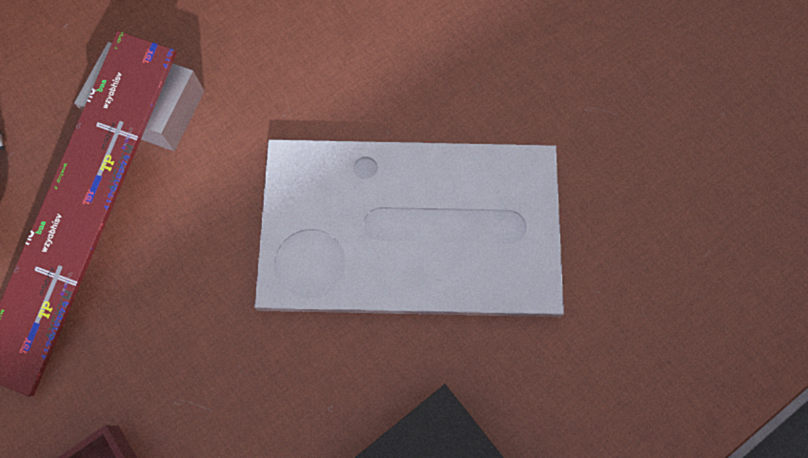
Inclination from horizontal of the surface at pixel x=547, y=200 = 0 degrees
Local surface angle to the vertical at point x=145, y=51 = 81 degrees
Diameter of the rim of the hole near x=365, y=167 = 18 millimeters
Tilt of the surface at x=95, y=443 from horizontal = 84 degrees
